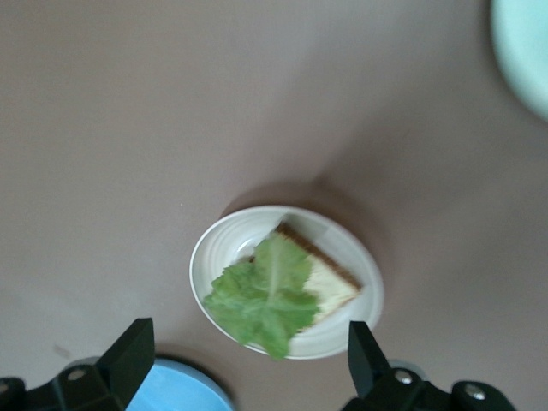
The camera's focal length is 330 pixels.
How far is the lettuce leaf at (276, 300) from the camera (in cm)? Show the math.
Actual size ≈ 9.1 cm
Edges: (235, 265), (305, 326)
Apparent size = √((305 − 235)² + (326 − 265)²) = 93 px
Depth = focal length × actual size / apparent size = 330 × 9.1 / 93 = 32.3 cm
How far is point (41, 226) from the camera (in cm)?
41.3
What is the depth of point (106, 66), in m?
0.300
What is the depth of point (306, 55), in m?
0.261
